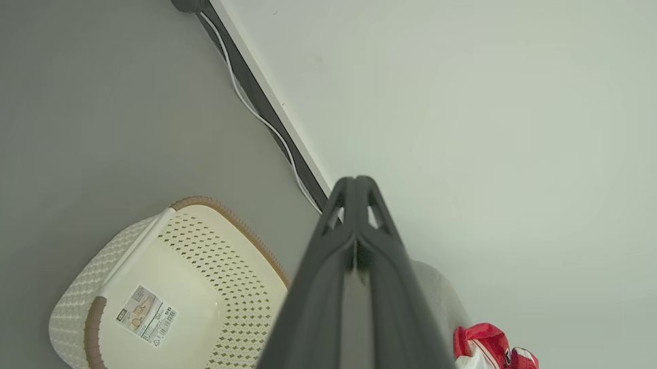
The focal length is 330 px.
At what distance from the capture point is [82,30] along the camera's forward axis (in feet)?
1.421

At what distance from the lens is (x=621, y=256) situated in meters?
0.705

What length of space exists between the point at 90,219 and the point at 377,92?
496mm

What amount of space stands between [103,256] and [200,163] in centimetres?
23.1

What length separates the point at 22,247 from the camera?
35.4 centimetres

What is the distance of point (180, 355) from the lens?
1.574 ft

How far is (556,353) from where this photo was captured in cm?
102.9

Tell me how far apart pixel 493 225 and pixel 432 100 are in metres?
0.356

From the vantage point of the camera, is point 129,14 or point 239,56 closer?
point 129,14

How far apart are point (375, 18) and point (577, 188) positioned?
0.521m

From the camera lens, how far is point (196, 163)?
0.563 metres

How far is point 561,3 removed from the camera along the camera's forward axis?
1.477 feet

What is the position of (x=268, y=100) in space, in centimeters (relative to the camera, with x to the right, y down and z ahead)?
(-12.6, -17.5, 69.2)

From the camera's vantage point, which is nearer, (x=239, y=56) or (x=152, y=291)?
(x=152, y=291)

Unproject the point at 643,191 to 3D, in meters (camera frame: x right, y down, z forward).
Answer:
(0.607, 0.014, 0.595)

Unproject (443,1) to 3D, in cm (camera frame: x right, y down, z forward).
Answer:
(18.0, -28.7, 49.6)

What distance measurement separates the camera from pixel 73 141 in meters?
0.410

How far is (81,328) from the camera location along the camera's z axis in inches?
11.96

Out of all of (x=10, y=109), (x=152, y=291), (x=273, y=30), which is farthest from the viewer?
(x=273, y=30)

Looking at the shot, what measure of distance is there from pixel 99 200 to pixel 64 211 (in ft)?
0.134

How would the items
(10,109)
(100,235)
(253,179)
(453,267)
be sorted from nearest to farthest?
(10,109) < (100,235) < (253,179) < (453,267)

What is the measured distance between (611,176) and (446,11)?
1.473 ft

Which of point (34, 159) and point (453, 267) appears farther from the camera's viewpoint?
point (453, 267)
